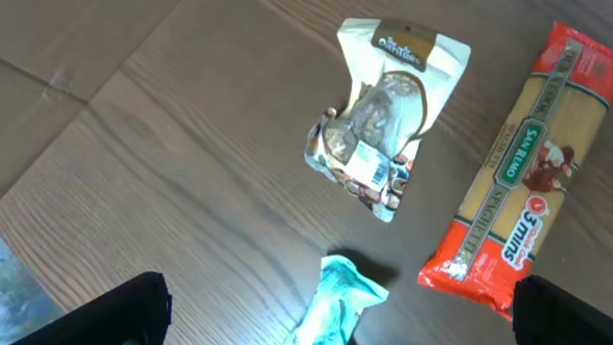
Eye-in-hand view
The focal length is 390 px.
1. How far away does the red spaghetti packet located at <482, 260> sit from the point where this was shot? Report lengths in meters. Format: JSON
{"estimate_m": 0.379}
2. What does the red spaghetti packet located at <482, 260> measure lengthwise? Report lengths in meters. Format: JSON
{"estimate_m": 0.304}
